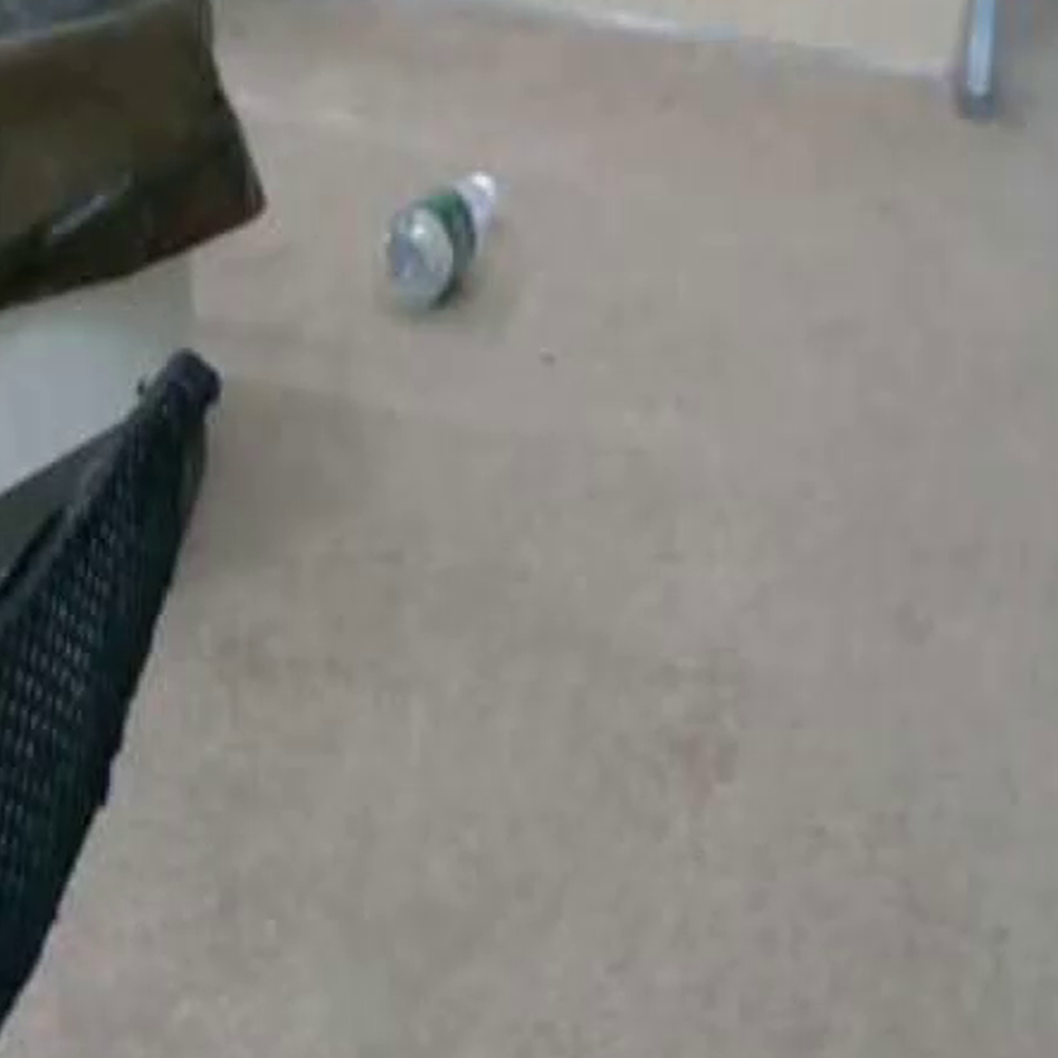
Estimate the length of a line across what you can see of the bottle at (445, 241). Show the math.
Physical span ≈ 7.3 cm
Endpoints: (395, 215), (476, 257)
Span in the image = √((476 − 395)² + (257 − 215)²) = 91 px
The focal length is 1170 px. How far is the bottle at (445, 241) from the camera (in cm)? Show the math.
Depth = focal length × physical span / span in the image = 1170 × 7.3 / 91 = 93.9 cm
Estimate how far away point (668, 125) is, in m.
1.27
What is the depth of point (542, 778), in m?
0.58
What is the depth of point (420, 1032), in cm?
47.6
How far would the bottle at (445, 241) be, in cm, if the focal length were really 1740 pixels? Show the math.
Depth = focal length × physical span / span in the image = 1740 × 7.3 / 91 = 139.6 cm
